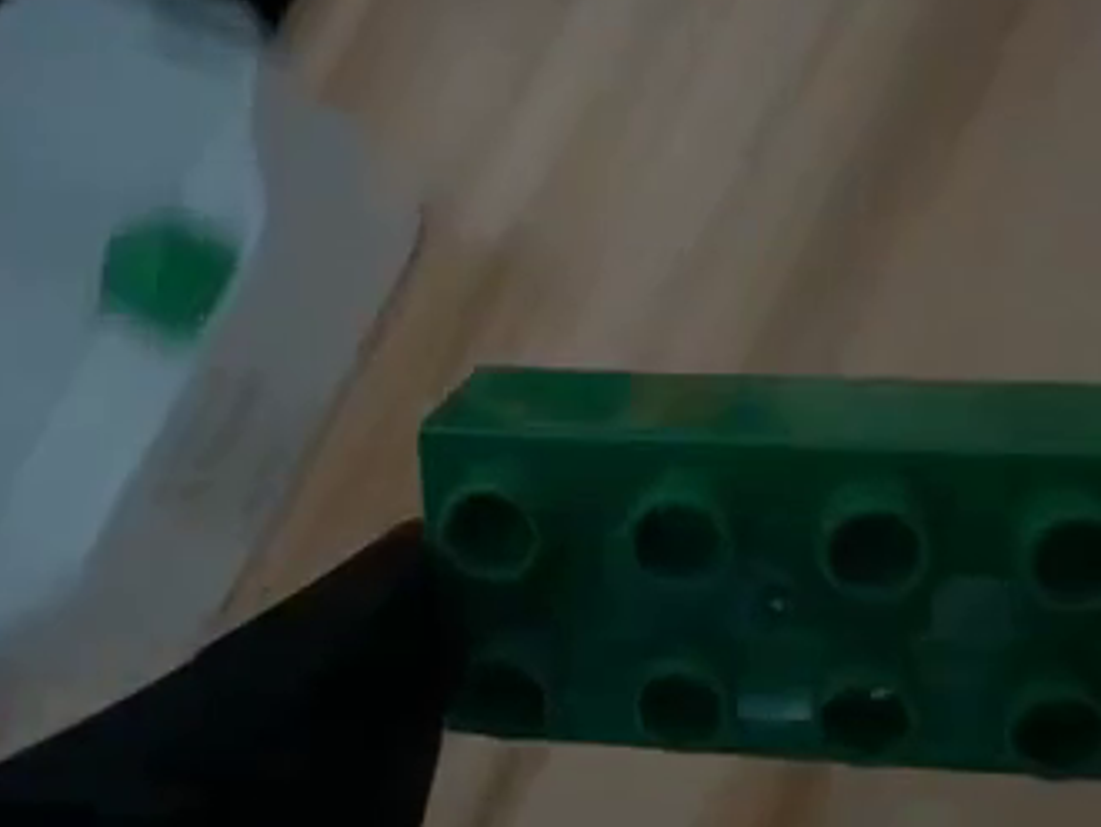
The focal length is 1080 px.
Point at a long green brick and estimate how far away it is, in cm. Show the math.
Pixel: (792, 571)
Endpoints: (788, 757), (799, 377)
Size in pixels = √((799 - 788)² + (757 - 377)²) = 380 px
Real size ≈ 3.3 cm
Distance = focal length · real size / size in pixels = 1080 · 3.3 / 380 = 9.4 cm
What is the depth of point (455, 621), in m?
0.093
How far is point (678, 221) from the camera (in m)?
0.301
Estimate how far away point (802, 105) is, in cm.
29.5
